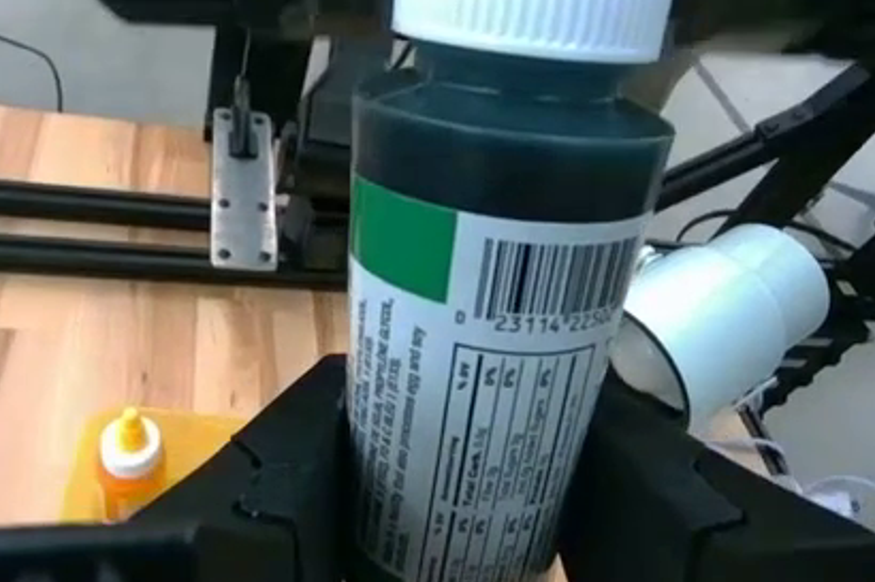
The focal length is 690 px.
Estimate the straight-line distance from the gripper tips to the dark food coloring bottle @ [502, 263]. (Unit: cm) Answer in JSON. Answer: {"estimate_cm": 4.8}
